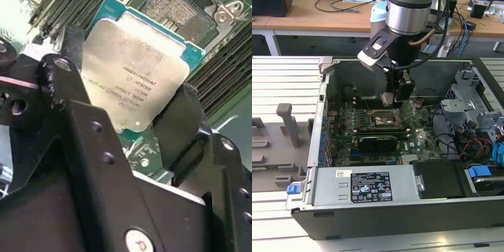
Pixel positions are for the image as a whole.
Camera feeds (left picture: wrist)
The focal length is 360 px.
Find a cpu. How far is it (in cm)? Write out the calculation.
Pixel: (139, 70)
Edges: (83, 45), (171, 97)
Size in pixels = sqrt((171 - 83)^2 + (97 - 45)^2) = 102 px
Real size ≈ 4.2 cm
Depth = focal length * real size / size in pixels = 360 * 4.2 / 102 = 14.8 cm
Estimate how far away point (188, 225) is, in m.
0.082
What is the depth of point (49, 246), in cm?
6.2
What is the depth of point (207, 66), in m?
0.280
